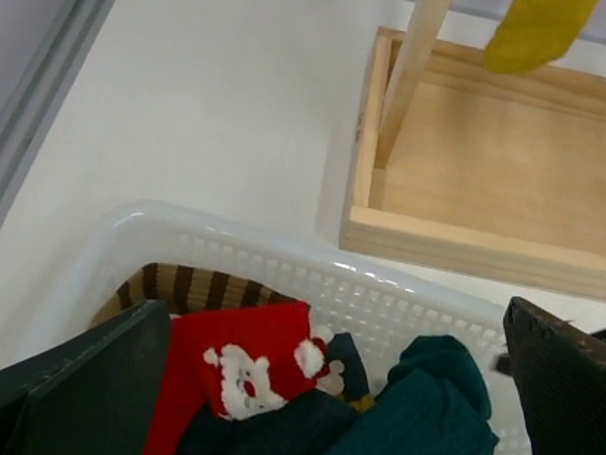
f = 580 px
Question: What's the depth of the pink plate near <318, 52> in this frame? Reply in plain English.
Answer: No pink plate in view, so I can't say.

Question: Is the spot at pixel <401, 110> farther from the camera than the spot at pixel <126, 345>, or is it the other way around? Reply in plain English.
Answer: Of the spot at pixel <401, 110> and the spot at pixel <126, 345>, the camera is farther from the spot at pixel <401, 110>.

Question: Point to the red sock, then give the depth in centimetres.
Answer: <239, 357>, 35.4 cm

